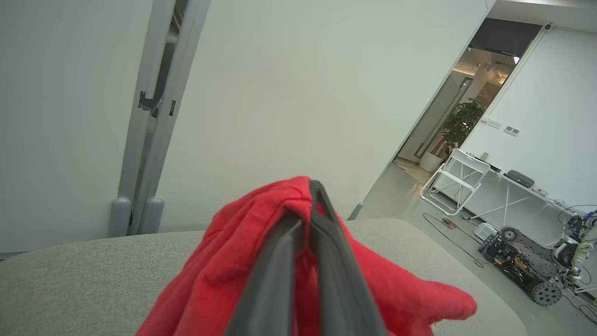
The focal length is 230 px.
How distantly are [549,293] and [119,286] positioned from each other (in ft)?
9.73

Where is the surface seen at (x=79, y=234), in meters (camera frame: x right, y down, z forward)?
(-0.525, 0.160, 0.526)

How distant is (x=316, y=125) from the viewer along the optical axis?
731 mm

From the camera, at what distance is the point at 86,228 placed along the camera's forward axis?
1.733 feet

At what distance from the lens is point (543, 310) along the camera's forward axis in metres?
1.73

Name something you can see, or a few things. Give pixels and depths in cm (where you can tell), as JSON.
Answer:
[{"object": "seat", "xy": [93, 280], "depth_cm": 24.9}, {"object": "red garment", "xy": [224, 275]}]

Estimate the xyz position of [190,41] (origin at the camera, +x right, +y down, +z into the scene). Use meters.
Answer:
(-0.214, -0.248, 0.442)

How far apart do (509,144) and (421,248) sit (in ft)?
9.39

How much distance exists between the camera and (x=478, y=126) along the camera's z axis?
2.87 metres

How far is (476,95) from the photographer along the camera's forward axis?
349.4 centimetres

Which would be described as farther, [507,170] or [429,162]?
[429,162]

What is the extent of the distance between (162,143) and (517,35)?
388.9 cm

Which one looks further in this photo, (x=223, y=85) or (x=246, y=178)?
(x=246, y=178)

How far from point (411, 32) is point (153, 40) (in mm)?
731

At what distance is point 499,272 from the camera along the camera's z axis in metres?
2.08

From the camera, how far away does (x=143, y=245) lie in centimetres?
31.8

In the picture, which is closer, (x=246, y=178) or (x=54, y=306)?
(x=54, y=306)

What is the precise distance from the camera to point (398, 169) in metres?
3.83
